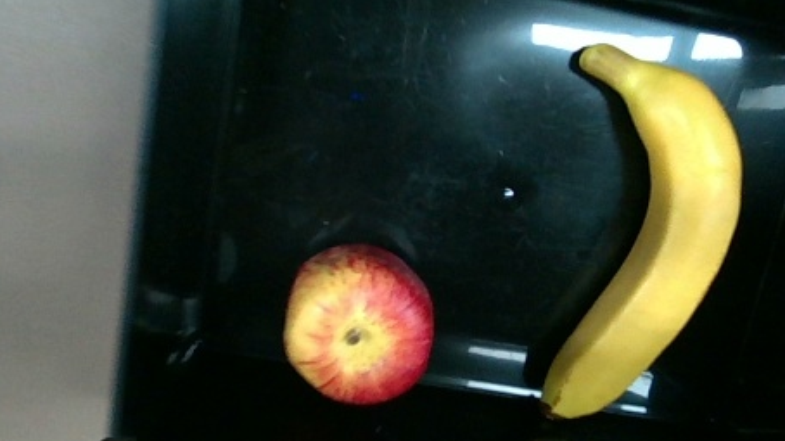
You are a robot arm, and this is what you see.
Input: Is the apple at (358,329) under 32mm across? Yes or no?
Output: no
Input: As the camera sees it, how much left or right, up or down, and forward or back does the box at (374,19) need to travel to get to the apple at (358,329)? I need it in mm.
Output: 7mm left, 147mm down and 35mm back
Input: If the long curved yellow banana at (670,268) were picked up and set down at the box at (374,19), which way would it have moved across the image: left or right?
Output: left
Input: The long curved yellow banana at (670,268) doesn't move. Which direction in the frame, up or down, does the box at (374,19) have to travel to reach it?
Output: down
